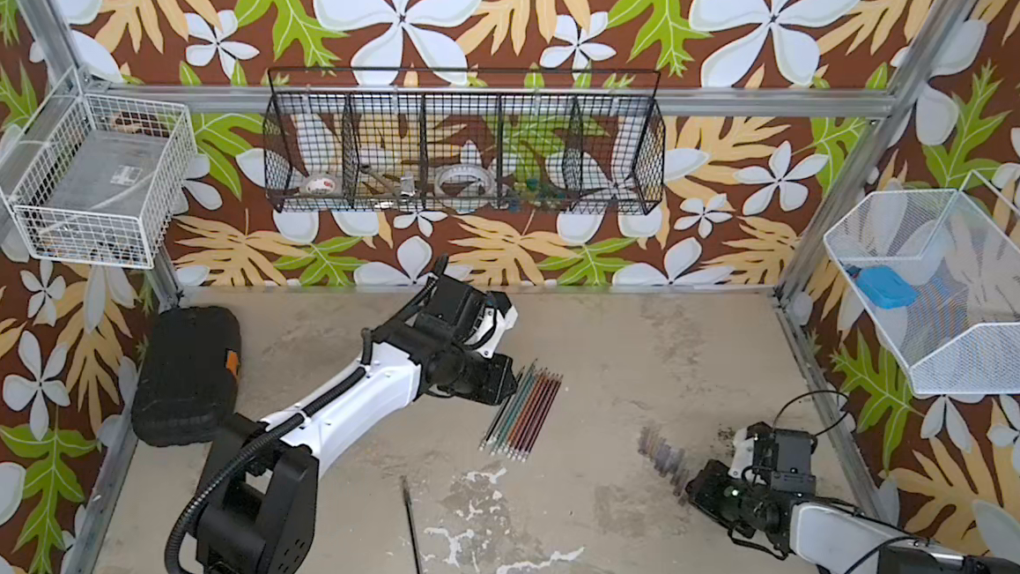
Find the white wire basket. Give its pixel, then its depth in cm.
(84, 203), 83.0 cm
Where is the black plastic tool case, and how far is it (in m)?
(188, 381), 1.019 m
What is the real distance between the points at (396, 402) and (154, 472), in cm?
53.4
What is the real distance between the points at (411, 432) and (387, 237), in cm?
37.5
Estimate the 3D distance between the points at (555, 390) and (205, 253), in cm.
69.1
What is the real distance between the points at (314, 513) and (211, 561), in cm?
10.5
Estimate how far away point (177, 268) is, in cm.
123.5
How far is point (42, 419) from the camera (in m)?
0.882
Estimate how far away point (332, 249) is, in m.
1.204
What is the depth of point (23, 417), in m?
0.847
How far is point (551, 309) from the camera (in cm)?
121.5
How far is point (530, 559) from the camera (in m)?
0.905
